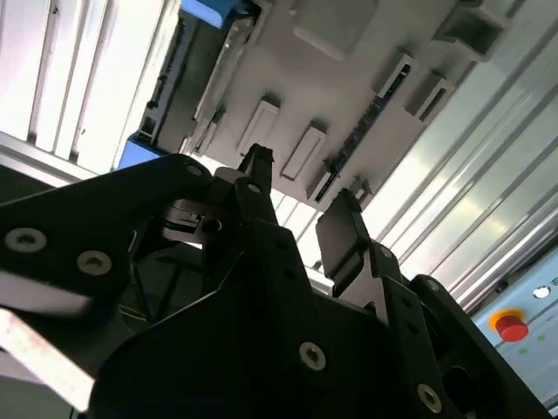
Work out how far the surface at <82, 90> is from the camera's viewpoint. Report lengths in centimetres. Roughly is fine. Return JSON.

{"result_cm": 31}

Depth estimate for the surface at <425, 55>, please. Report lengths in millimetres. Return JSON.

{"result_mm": 280}

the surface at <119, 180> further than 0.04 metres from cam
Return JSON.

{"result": true}

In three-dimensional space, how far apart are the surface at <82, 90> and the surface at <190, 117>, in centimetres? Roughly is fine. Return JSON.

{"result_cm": 21}

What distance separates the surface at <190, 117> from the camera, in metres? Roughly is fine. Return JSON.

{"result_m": 0.16}

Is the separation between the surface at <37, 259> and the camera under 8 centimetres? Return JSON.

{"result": true}

